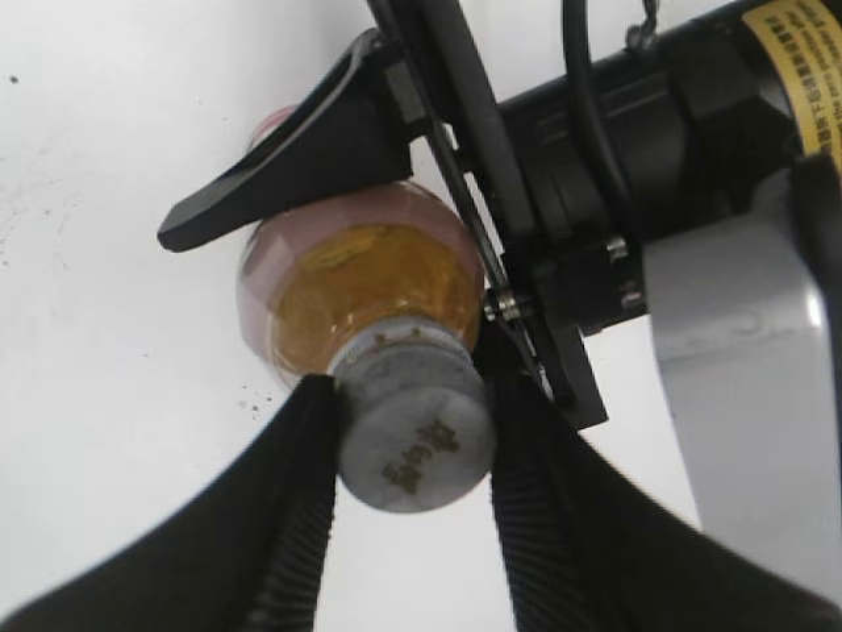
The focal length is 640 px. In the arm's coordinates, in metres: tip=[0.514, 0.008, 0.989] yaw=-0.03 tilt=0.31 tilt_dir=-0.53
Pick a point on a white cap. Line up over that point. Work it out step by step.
White cap: at (419, 441)
Spot straight below the gripper: (418, 427)
Gap right in the picture ≈ -0.002 m
Gap up in the picture ≈ 0.005 m (measured in the arm's xy plane; from this camera angle, the point appears below the landing spot)
Picture right, in the arm's axes = (cos(yaw), sin(yaw)) = (cos(-0.03), sin(-0.03)) = (1.000, -0.030)
Picture up, in the arm's axes = (-sin(yaw), cos(yaw)) = (0.030, 1.000)
Move = gap right · picture right + gap up · picture up = -0.002 · (1.000, -0.030) + 0.005 · (0.030, 1.000) = (-0.002, 0.005) m
New position = tip + move = (0.514, 0.008) + (-0.002, 0.005) = (0.512, 0.013) m
Distance to move = √((-0.002)² + 0.005²) = 0.005 m
Lined up before moving (within 0.02 m)? 0.005 < 0.02, so yes
